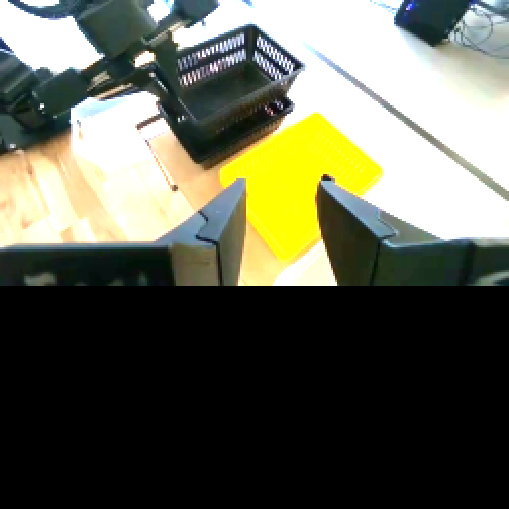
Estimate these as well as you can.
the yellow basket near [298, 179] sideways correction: right 0.043 m
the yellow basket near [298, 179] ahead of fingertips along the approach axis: 0.216 m
